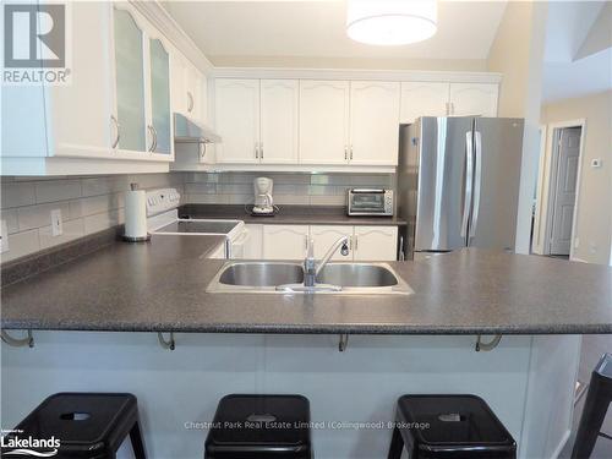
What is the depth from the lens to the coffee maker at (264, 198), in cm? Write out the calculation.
Edges: (265, 177), (262, 215)
True span across the view: about 35.3 cm
Span in the image = sqrt((265 - 262)^2 + (215 - 177)^2) = 38 px
Focal length: about 420 px
Distance from the camera = focal length * true span / span in the image = 420 * 35.3 / 38 = 390.2 cm
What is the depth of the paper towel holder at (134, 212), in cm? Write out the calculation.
Edges: (132, 182), (136, 241)
True span across the view: about 34.2 cm
Span in the image = sqrt((136 - 132)^2 + (241 - 182)^2) = 59 px
Distance from the camera = focal length * true span / span in the image = 420 * 34.2 / 59 = 243.5 cm
